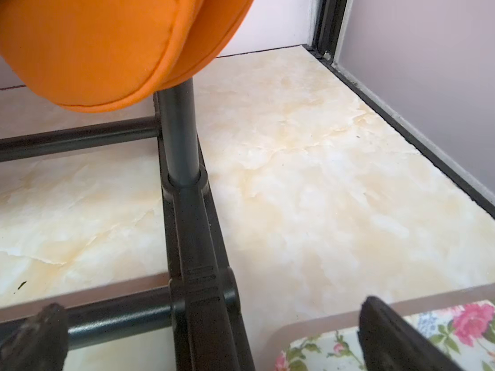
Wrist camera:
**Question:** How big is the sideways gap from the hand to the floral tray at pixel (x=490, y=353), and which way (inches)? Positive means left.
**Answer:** -5.8

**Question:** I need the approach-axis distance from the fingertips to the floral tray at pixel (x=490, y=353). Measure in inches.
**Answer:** 1.6

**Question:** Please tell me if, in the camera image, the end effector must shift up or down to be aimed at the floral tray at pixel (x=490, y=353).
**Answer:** down

